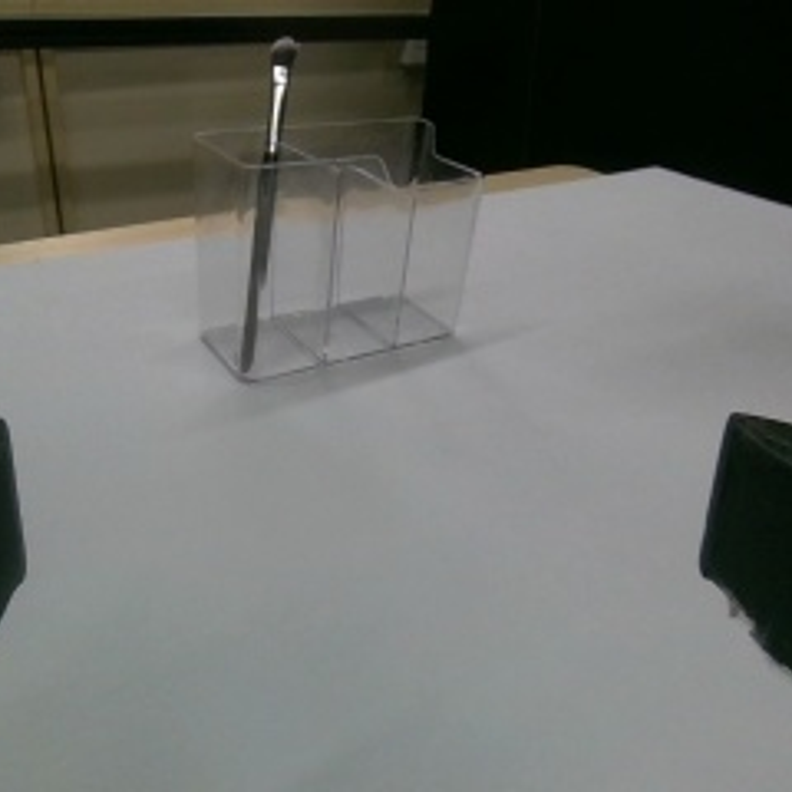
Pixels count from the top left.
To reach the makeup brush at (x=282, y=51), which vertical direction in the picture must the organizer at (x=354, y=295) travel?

Up.

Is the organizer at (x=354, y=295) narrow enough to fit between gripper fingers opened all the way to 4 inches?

No.

